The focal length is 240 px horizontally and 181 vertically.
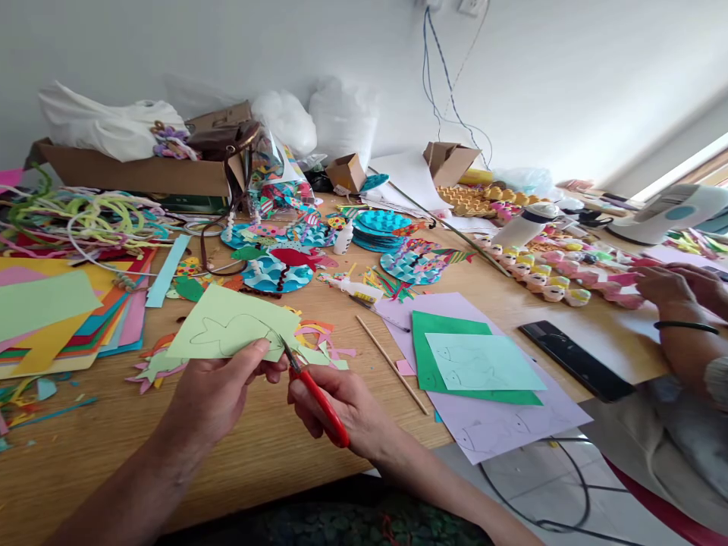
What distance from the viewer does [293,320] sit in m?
0.21

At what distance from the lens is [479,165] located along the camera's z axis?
141.2cm

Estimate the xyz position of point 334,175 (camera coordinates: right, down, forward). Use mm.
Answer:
(-108, -444, 809)

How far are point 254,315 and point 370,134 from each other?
3.319 ft

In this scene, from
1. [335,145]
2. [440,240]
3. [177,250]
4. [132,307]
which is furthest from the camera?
[335,145]

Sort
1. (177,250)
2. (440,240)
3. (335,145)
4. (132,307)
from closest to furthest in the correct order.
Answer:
(132,307) < (177,250) < (440,240) < (335,145)

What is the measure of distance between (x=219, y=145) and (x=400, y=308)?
1.779ft

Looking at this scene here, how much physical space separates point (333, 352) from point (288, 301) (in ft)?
0.45

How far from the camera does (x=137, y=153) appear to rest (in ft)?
1.22

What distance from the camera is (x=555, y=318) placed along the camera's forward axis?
56.2 centimetres

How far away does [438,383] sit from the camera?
355mm

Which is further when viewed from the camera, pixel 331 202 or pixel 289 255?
pixel 331 202

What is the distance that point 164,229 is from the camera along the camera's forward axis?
1.461 ft

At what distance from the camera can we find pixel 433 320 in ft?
1.50

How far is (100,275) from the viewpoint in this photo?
33.7 centimetres

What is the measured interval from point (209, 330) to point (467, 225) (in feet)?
2.93

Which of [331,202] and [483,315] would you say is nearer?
[483,315]

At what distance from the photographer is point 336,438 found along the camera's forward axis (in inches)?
6.98

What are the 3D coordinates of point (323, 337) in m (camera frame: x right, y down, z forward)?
(-0.065, 0.133, 0.367)

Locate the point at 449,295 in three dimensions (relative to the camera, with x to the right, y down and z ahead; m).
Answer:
(0.176, 0.064, 0.539)

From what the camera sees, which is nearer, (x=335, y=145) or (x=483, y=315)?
(x=483, y=315)

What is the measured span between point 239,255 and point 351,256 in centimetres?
26.6

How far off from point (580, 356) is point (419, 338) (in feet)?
0.97
